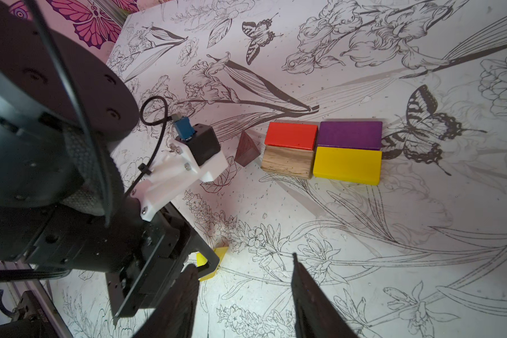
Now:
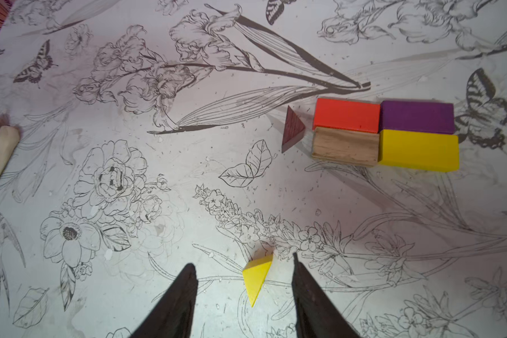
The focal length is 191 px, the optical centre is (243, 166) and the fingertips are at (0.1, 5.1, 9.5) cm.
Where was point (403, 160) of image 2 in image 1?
[331, 173]
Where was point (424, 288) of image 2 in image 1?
[344, 291]
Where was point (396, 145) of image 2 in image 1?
[327, 160]
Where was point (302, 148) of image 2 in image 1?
[259, 163]
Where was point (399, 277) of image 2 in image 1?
[323, 278]
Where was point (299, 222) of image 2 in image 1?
[249, 223]
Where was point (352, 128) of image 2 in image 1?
[292, 146]
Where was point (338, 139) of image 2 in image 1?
[281, 156]
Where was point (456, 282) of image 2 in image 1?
[375, 290]
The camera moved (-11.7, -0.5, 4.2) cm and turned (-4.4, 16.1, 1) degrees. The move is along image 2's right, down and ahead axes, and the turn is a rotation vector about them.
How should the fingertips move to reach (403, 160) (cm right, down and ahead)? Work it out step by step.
In image 1: (331, 173)
Lens distortion: small
With the camera's turn undone = (331, 173) rotated by (4.4, -16.1, -1) degrees = (272, 157)
Shift in x = 272 - 403 = -131 px
Pixels from centre = 272 - 243 = 29 px
Depth = (focal length · move right - pixels from centre · move ahead) / shift = (191 · (-11.7) - 29 · 4.2) / (-131) = (-2234.7 - 121.8) / (-131) = -2356.5 / (-131) = 18.0 cm
Right of the camera = (x - centre x) · depth / focal length = (403 - 243) · 18.0 / 191 = 15.1 cm
Down from the camera = (y - centre y) · depth / focal length = (160 - 166) · 18.0 / 191 = -0.6 cm
From the fingertips = (right, down, depth) - fingertips = (15.1, -0.6, 18.0) - (0.1, 5.1, 9.5) = (15.0, -5.7, 8.5) cm
If I closed now, would that point be between the fingertips? no
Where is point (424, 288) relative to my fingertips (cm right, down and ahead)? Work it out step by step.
In image 1: (344, 291)
Lens distortion: small
With the camera's turn undone = (344, 291) rotated by (4.4, -16.1, -1) degrees = (282, 259)
Shift in x = 282 - 424 = -142 px
Pixels from centre = 282 - 243 = 39 px
Depth = (focal length · move right - pixels from centre · move ahead) / shift = (191 · (-11.7) - 39 · 4.2) / (-142) = (-2234.7 - 163.8) / (-142) = -2398.5 / (-142) = 16.9 cm
Right of the camera ≈ 16.1 cm
Down from the camera ≈ 10.1 cm
From the fingertips = (right, down, depth) - fingertips = (16.1, 10.1, 16.9) - (0.1, 5.1, 9.5) = (16.0, 5.0, 7.4) cm
If I closed now, would that point be between the fingertips? no
